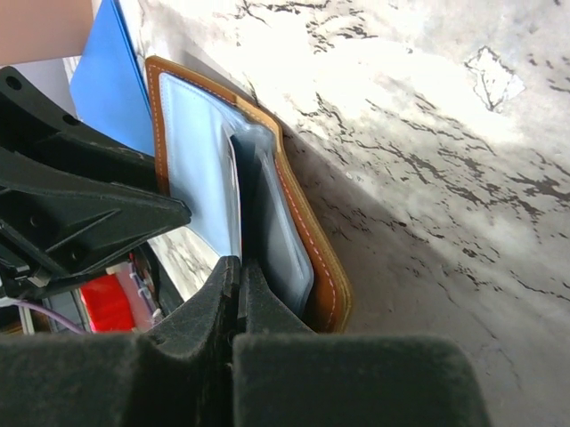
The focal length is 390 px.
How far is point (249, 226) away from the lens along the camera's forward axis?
15.3 centimetres

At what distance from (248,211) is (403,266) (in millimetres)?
65

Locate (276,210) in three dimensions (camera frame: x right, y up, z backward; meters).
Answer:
(-0.003, 0.001, -0.136)

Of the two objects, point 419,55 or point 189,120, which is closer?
point 419,55

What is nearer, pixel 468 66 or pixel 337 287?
pixel 468 66

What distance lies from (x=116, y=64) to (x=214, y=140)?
17.5cm

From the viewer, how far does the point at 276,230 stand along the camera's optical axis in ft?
0.453

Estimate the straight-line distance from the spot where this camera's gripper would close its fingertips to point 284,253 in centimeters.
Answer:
2.1

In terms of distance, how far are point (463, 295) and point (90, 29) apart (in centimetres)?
36.0

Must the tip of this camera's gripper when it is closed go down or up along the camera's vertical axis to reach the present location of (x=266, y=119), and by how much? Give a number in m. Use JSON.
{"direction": "up", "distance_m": 0.055}

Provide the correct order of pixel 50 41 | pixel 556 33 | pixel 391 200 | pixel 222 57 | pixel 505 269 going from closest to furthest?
1. pixel 556 33
2. pixel 505 269
3. pixel 391 200
4. pixel 222 57
5. pixel 50 41

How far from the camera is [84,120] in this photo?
1.350 feet

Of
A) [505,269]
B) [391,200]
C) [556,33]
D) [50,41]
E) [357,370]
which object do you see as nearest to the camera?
[357,370]

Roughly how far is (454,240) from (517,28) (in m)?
0.047

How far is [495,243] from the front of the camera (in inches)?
3.47

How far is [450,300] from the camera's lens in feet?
0.340

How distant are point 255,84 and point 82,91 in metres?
0.313

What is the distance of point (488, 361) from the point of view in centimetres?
10.0

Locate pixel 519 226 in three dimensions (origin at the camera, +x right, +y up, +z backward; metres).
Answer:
(0.048, -0.003, -0.083)

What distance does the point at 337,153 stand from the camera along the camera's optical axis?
0.398 feet

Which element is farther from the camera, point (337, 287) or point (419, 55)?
point (337, 287)

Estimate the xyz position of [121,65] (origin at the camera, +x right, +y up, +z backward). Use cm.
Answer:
(-12.0, 10.9, -27.4)

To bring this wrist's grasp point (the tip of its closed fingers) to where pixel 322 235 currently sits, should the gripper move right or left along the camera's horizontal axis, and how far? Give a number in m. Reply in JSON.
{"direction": "right", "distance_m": 0.029}

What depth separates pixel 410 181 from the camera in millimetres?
102

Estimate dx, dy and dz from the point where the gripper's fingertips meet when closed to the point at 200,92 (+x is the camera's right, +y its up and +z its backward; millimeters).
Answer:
(-19, 70, -11)

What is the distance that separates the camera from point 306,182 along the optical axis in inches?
5.48

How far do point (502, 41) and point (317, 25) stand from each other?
5.3cm
